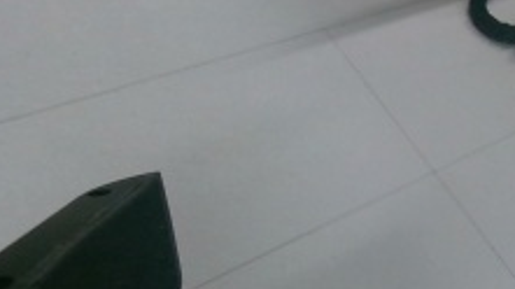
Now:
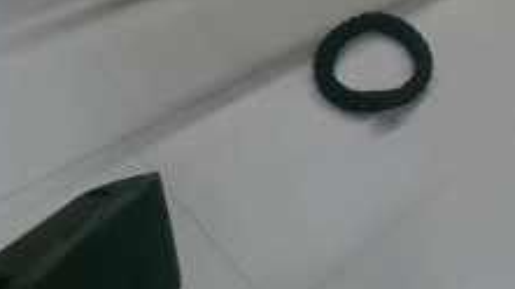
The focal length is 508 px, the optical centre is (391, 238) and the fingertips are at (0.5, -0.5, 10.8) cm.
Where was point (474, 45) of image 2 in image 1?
out of view
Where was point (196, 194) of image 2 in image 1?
[376, 77]
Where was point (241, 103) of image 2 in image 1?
[411, 19]
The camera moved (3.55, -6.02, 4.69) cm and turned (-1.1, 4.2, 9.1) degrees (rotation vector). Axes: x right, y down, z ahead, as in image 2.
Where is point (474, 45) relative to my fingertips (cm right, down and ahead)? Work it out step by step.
Same point in image 1: out of view, so can't triangulate
Depth ≈ 25.7 cm
Right of the camera = (x - centre x) · depth / focal length = (474 - 391) · 25.7 / 508 = 4.2 cm
Down from the camera = (y - centre y) · depth / focal length = (45 - 238) · 25.7 / 508 = -9.8 cm
From the fingertips = (right, down, depth) - fingertips = (4.2, -9.8, 25.7) - (0.5, -0.5, 10.8) = (3.7, -9.3, 14.9) cm
Would the fingertips close on that exact spot? no
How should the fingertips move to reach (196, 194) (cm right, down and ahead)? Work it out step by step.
Same point in image 1: (376, 77)
Lens distortion: small
Corrected for the turn = (376, 77) rotated by (1.1, -4.2, -9.1) degrees = (312, 73)
Disparity in y = 73 - 194 = -121 px
Pixels from centre = 73 - 238 = -165 px
Depth = (focal length · move down - pixels from centre · move ahead) / disparity = (508 · (-6.02) - (-165) · 4.69) / (-121) = (-3058.16 - (-773.85)) / (-121) = -2284.31 / (-121) = 18.9 cm
Right of the camera = (x - centre x) · depth / focal length = (196 - 391) · 18.9 / 508 = -7.3 cm
Down from the camera = (y - centre y) · depth / focal length = (194 - 238) · 18.9 / 508 = -1.6 cm
From the fingertips = (right, down, depth) - fingertips = (-7.3, -1.6, 18.9) - (0.5, -0.5, 10.8) = (-7.8, -1.1, 8.1) cm
Would the fingertips close on that exact spot? no
